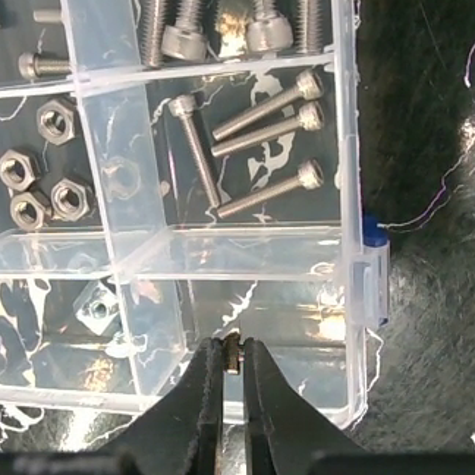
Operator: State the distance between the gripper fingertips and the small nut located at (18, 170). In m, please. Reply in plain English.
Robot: The small nut located at (18, 170) lies roughly 0.108 meters from the fingertips.
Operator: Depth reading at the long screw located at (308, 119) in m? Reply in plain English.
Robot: The distance from the camera to the long screw located at (308, 119) comes out to 0.164 meters.
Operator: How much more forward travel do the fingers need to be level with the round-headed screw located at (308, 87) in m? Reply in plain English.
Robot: The gripper's remaining advance to be level with the round-headed screw located at (308, 87) is 0.063 meters.
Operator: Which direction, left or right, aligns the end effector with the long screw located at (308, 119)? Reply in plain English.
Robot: Horizontally, the long screw located at (308, 119) is offset from the gripper to the right.
